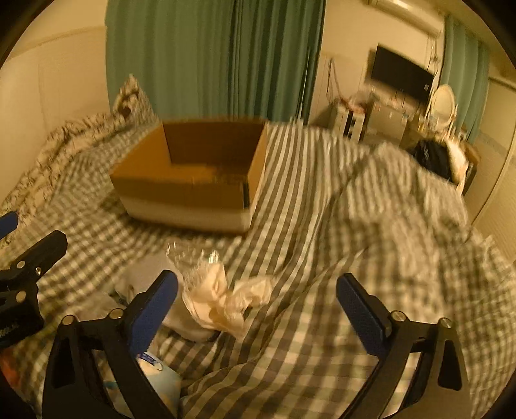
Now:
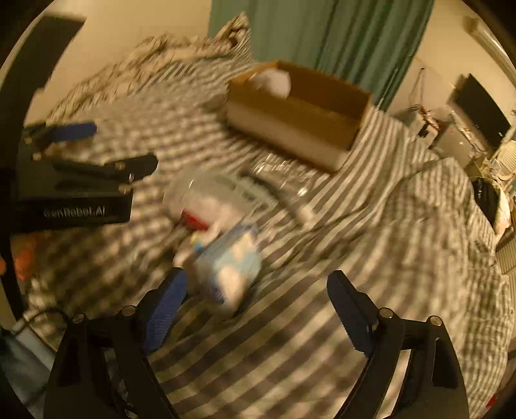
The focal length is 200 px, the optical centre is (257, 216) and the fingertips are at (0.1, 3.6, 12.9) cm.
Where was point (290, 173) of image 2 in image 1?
[196, 256]
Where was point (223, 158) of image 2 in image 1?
[131, 261]
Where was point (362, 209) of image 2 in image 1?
[285, 265]
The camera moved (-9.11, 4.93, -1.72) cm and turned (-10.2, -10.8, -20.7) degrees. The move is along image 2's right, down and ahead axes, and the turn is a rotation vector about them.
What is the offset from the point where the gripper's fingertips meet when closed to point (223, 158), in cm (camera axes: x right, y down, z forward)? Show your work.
In image 1: (131, 261)
Lens distortion: too large to triangulate
Depth ≈ 31.0 cm
Right of the camera ≈ -5.5 cm
Down from the camera ≈ -9.3 cm
Offset = (right, down, depth) − fingertips = (-5.5, -9.3, 31.0) − (0.1, 3.6, 12.9) = (-5.6, -12.9, 18.1) cm
Would the fingertips close on that exact spot? no
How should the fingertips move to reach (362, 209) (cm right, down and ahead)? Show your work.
In image 1: (285, 265)
Lens distortion: too large to triangulate
Depth ≈ 26.5 cm
Right of the camera ≈ 15.4 cm
Down from the camera ≈ -1.0 cm
Offset = (right, down, depth) − fingertips = (15.4, -1.0, 26.5) − (0.1, 3.6, 12.9) = (15.3, -4.6, 13.6) cm
Would the fingertips close on that exact spot? no
